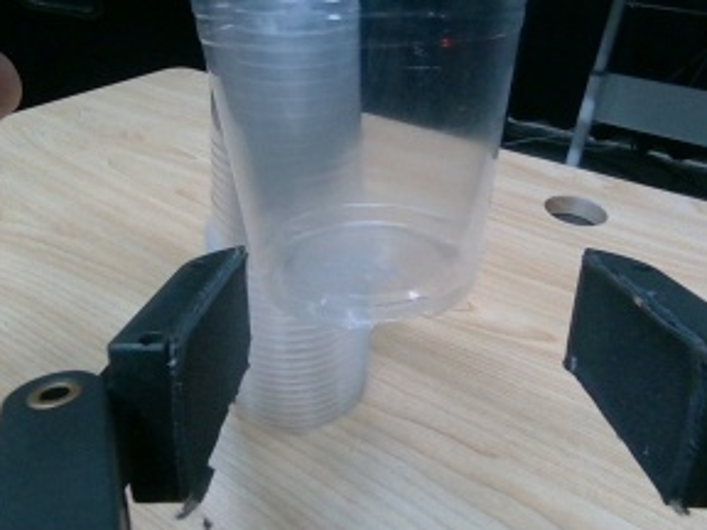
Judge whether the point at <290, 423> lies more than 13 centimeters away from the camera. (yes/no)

Yes.

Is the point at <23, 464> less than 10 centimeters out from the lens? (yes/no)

Yes.

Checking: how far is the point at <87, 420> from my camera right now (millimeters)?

60 millimeters.

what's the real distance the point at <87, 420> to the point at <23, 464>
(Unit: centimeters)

0.8 centimeters.

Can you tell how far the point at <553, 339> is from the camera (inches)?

12.2 inches.

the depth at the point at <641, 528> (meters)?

0.218 meters.

